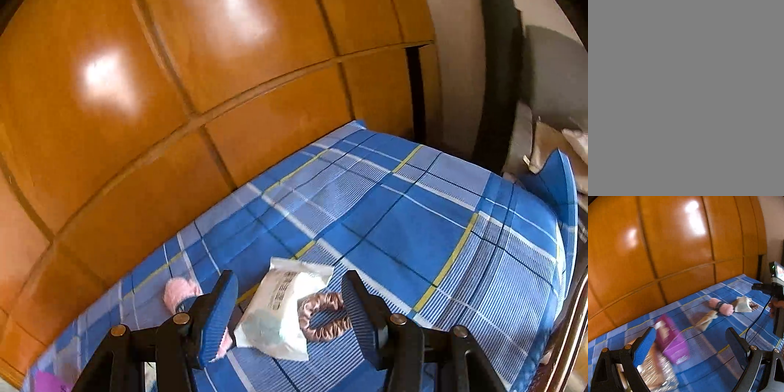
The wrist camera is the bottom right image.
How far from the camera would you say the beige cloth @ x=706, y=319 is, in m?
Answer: 0.360
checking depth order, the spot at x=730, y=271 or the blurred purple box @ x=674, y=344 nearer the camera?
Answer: blurred purple box @ x=674, y=344
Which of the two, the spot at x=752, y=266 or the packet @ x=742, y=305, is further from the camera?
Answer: spot at x=752, y=266
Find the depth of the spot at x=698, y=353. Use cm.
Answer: 26.9
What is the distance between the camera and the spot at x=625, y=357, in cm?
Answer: 4.9
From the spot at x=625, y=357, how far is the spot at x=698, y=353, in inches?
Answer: 11.2
